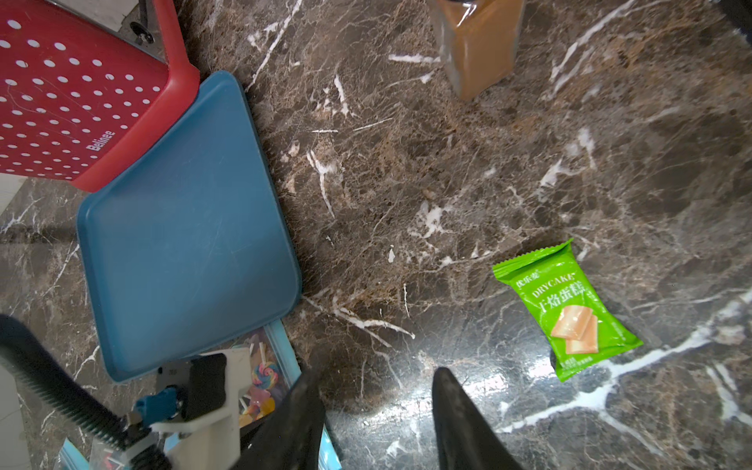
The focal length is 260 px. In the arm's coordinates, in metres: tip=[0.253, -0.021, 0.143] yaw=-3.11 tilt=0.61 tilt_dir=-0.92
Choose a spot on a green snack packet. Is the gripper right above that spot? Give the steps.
Green snack packet: at (586, 335)
Spot straight below the gripper: (436, 302)
Offset right in the picture: about 0.097 m
Offset up in the picture: about -0.008 m
Picture right, in the arm's axes = (cos(yaw), sin(yaw)) = (cos(-3.11), sin(-3.11)) = (-1.000, -0.032)
Picture up, in the arm's axes = (-sin(yaw), cos(yaw)) = (0.032, -1.000)
Move = offset right * picture right + offset up * picture up = 0.097 * (-1.000, -0.032) + (-0.008) * (0.032, -1.000) = (-0.097, 0.005) m
Target = tip + move = (0.253, -0.021) + (-0.097, 0.005) = (0.156, -0.016) m
Distance to move = sqrt((-0.097)^2 + 0.005^2) = 0.097 m
Lined up (within 0.02 m)? 0.097 >= 0.02, so no
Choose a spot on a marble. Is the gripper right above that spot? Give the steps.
Marble: at (601, 150)
Spot straight below the gripper: (436, 302)
Offset right in the picture: about 0.110 m
Offset up in the picture: about 0.106 m
Picture right, in the arm's axes = (cos(yaw), sin(yaw)) = (cos(-3.11), sin(-3.11)) = (-1.000, -0.032)
Picture up, in the arm's axes = (-sin(yaw), cos(yaw)) = (0.032, -1.000)
Move = offset right * picture right + offset up * picture up = 0.110 * (-1.000, -0.032) + 0.106 * (0.032, -1.000) = (-0.107, -0.110) m
Target = tip + move = (0.253, -0.021) + (-0.107, -0.110) = (0.146, -0.131) m
Distance to move = sqrt((-0.107)^2 + (-0.110)^2) = 0.153 m
Lined up (within 0.02 m)? 0.153 >= 0.02, so no
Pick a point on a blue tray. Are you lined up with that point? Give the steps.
Blue tray: at (191, 268)
Spot straight below the gripper: (436, 302)
Offset right in the picture: about -0.298 m
Offset up in the picture: about 0.014 m
Picture right, in the arm's axes = (cos(yaw), sin(yaw)) = (cos(-3.11), sin(-3.11)) = (-1.000, -0.032)
Picture up, in the arm's axes = (-sin(yaw), cos(yaw)) = (0.032, -1.000)
Move = offset right * picture right + offset up * picture up = -0.298 * (-1.000, -0.032) + 0.014 * (0.032, -1.000) = (0.298, -0.004) m
Target = tip + move = (0.253, -0.021) + (0.298, -0.004) = (0.551, -0.025) m
Distance to move = sqrt(0.298^2 + (-0.004)^2) = 0.298 m
Lined up (within 0.02 m)? 0.298 >= 0.02, so no
